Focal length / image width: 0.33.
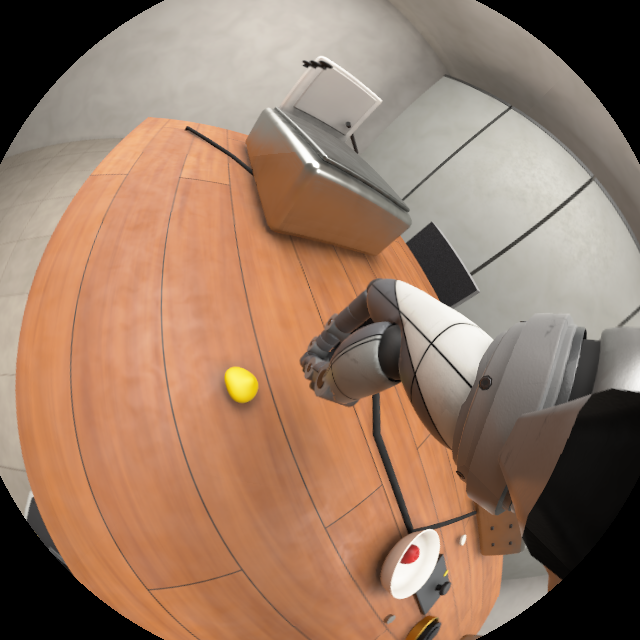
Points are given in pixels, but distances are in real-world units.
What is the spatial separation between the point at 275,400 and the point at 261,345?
0.078 m

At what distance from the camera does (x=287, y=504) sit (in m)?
0.195

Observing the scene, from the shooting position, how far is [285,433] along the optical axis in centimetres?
24.7

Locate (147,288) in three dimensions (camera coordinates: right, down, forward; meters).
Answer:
(-0.231, -0.042, 0.220)

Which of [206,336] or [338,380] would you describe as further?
[206,336]

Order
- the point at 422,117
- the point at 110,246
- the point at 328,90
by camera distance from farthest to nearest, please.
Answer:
the point at 422,117 → the point at 328,90 → the point at 110,246

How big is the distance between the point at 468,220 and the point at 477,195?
251mm

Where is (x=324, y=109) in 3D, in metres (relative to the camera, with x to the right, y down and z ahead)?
(0.015, -0.714, 0.477)

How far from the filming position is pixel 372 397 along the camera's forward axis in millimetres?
361

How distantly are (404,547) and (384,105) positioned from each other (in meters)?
3.871

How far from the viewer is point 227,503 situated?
16.0cm

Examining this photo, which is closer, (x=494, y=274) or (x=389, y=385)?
(x=389, y=385)

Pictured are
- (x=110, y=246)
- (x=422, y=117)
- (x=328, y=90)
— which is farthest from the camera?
(x=422, y=117)

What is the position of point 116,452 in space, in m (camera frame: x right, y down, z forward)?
(-0.210, 0.137, 0.118)

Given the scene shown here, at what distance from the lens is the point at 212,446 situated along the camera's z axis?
0.620ft

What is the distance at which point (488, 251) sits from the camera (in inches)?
48.70

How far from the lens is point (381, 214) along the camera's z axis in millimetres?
450

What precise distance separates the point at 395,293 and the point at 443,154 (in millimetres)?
2263

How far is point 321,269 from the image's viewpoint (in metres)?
0.454

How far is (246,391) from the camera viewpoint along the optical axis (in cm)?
21.9

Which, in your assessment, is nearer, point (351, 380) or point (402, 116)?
point (351, 380)

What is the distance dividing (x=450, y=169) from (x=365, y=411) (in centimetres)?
210.8

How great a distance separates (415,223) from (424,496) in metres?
1.996
